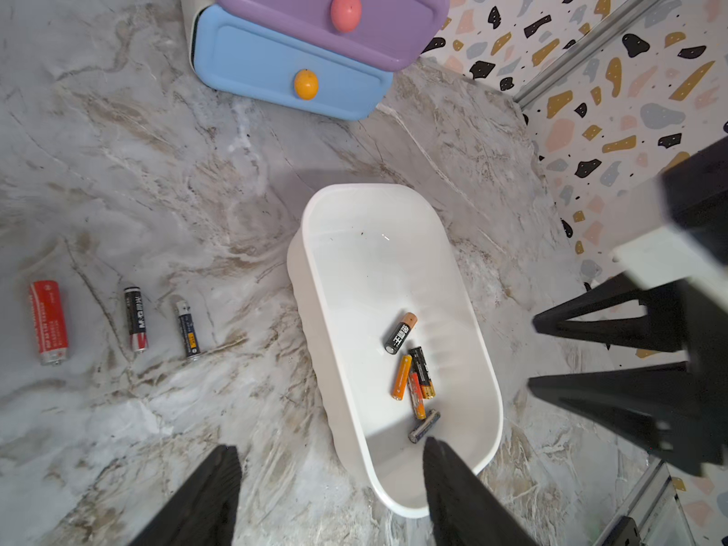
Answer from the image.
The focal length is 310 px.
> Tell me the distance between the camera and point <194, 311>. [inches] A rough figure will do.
The depth of point <194, 311> is 9 inches.
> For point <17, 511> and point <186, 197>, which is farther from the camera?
In terms of distance to the camera, between point <17, 511> and point <186, 197> the larger belongs to point <186, 197>.
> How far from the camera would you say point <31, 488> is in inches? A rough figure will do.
As far as I can tell, point <31, 488> is 6 inches from the camera.
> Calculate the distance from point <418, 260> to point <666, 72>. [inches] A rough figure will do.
The segment joining point <418, 260> and point <666, 72> has a length of 24 inches.
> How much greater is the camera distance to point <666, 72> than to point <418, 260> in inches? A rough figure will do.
From the camera, point <666, 72> is more distant than point <418, 260> by 11 inches.
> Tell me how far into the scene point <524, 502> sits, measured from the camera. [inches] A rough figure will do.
Measured from the camera, point <524, 502> is 15 inches away.
